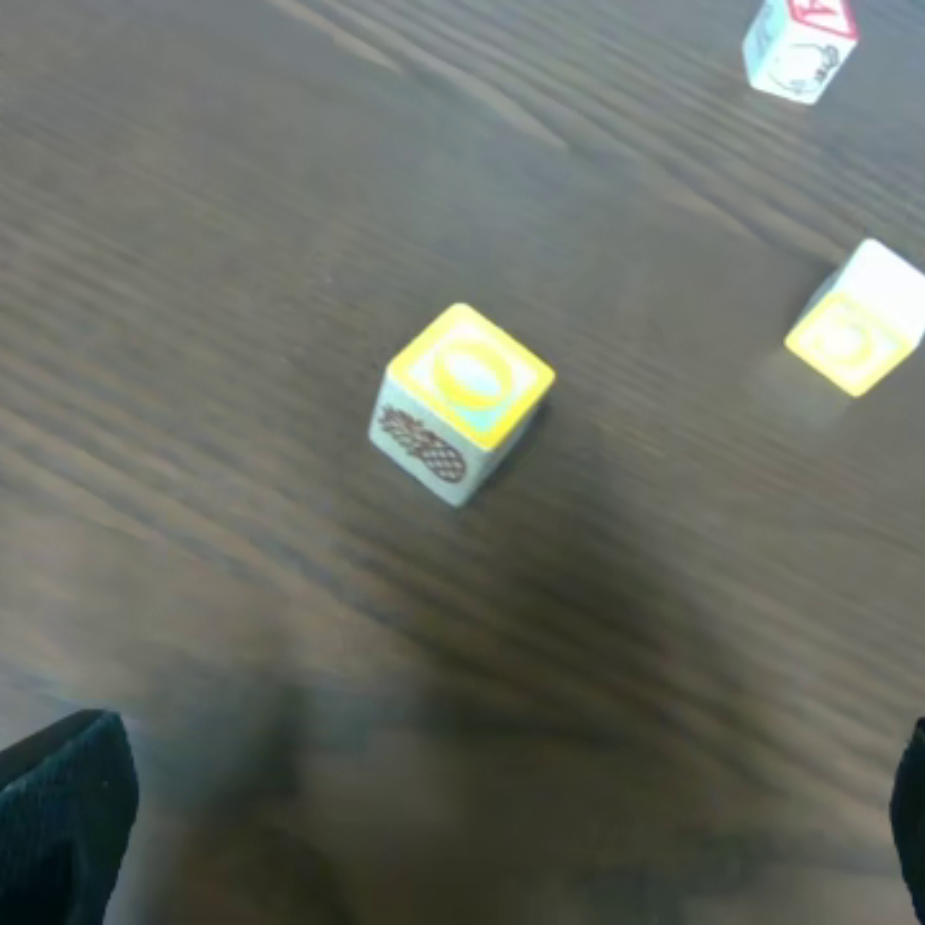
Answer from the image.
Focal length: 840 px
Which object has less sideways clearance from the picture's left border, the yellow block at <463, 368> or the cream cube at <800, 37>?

the yellow block

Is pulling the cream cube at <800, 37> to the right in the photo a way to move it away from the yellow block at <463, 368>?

yes

